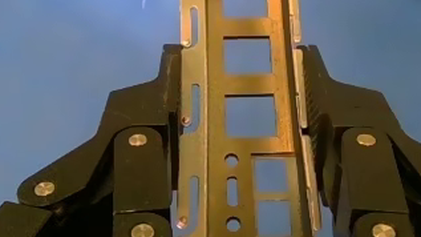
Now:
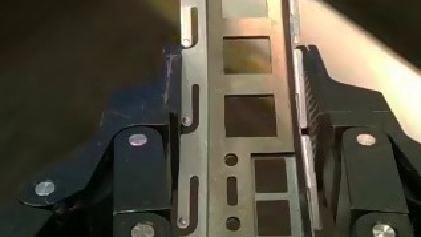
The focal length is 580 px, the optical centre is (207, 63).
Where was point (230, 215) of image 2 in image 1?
moved
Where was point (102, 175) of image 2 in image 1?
on the gripper
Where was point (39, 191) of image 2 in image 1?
on the gripper
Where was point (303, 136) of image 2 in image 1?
moved
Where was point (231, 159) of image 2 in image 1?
moved
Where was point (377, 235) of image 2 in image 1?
on the gripper
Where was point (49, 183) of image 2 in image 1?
on the gripper
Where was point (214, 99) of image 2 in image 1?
moved
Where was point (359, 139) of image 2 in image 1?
on the gripper
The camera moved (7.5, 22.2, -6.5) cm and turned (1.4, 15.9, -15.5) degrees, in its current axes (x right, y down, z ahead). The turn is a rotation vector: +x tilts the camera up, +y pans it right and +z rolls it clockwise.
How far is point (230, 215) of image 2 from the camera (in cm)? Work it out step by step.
In image 1: it moved, so can't triangulate
Depth ≈ 14.1 cm
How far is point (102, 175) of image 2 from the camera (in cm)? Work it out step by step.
In image 1: it moves with the camera, so can't triangulate
Depth ≈ 11.8 cm
